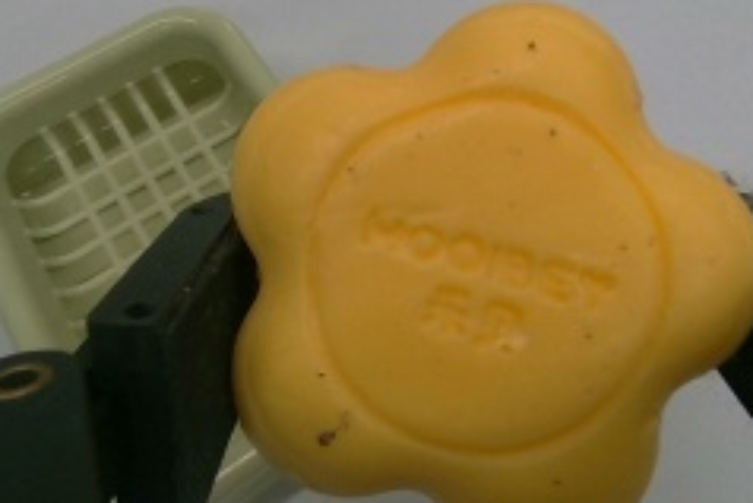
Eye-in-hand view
**Question:** What's the z-distance of the pale green slatted soap dish from the camera, in inches? Round it. Format: JSON
**Answer:** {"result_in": 8}

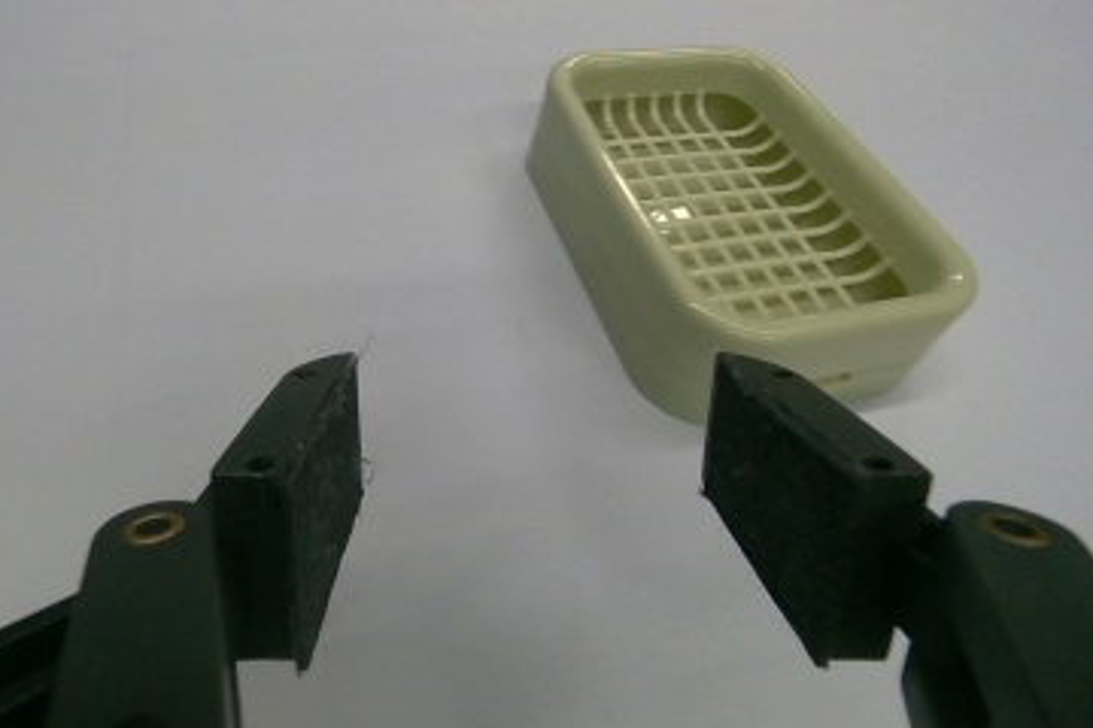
**Question:** What's the z-distance of the pale green soap dish from the camera, in inches? Round it. Format: JSON
**Answer:** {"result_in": 8}

